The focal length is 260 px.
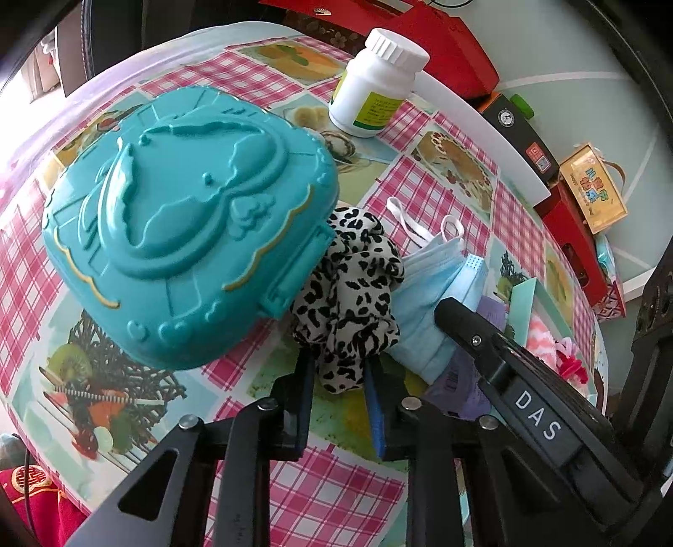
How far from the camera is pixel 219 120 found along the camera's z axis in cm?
5.4

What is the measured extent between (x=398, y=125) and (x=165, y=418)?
0.327m

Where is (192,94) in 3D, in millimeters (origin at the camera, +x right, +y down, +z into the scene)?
(-49, -66, 59)

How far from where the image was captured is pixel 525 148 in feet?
0.996

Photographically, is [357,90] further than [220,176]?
Yes

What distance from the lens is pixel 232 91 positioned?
17.0 cm

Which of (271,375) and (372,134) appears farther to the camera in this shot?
(372,134)

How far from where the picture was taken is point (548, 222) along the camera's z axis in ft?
1.246

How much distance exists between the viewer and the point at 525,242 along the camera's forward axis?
0.873ft

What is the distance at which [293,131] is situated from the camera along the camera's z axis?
0.216 feet

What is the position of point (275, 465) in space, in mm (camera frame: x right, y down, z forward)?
(-31, 90, 108)

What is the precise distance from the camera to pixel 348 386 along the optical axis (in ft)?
0.359

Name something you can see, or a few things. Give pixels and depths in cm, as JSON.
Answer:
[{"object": "leopard-print scrunchie", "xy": [349, 290], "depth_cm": 10.0}, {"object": "checked tablecloth", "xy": [323, 497], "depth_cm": 10.8}, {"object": "teal plastic case", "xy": [184, 223], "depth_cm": 4.5}]

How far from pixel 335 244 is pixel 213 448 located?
9.1cm

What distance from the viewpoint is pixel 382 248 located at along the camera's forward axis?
11.2 centimetres

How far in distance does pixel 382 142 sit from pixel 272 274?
0.729ft

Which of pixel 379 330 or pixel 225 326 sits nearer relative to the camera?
pixel 225 326

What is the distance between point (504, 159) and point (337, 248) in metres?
0.419
